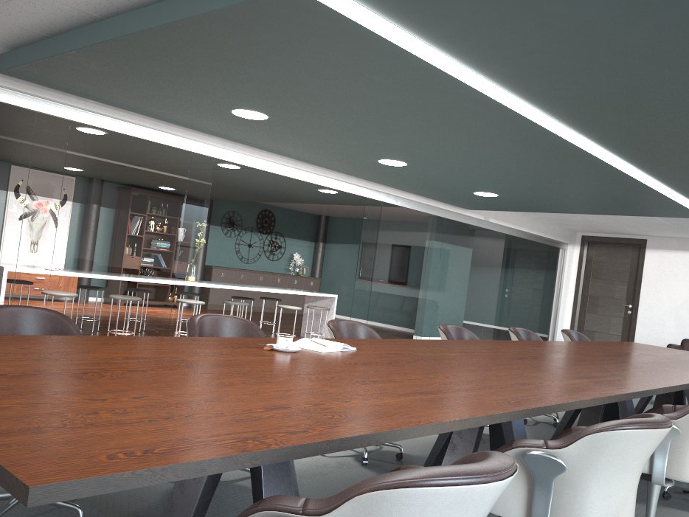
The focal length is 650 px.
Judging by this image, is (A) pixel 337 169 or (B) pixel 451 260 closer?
(A) pixel 337 169

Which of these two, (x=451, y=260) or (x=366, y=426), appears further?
(x=451, y=260)

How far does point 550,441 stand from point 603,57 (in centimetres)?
157

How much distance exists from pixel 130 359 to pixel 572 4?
1.84 meters

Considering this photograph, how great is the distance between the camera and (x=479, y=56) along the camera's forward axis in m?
2.76

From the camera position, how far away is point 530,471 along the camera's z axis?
1.91 metres

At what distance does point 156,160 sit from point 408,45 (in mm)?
3034

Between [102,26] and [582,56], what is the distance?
2.27 m

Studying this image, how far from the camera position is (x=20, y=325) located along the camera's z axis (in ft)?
8.48

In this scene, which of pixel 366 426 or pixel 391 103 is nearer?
pixel 366 426

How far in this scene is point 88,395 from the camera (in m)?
1.50

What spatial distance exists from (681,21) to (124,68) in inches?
110

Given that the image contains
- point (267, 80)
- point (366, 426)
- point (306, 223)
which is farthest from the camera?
point (306, 223)

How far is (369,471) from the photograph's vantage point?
354cm

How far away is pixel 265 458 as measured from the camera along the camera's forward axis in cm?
126

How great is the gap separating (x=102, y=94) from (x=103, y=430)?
144 inches

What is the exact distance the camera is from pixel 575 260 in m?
11.0

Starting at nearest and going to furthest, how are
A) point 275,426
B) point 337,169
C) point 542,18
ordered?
point 275,426 < point 542,18 < point 337,169

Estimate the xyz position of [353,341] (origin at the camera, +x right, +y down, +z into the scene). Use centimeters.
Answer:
(5, 43, 342)

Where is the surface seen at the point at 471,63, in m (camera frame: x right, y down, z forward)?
(0.55, -0.85, 2.86)

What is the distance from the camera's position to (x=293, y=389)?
74.5 inches

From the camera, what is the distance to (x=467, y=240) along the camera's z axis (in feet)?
28.4

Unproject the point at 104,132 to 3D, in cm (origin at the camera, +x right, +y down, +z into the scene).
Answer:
(-178, -93, 483)
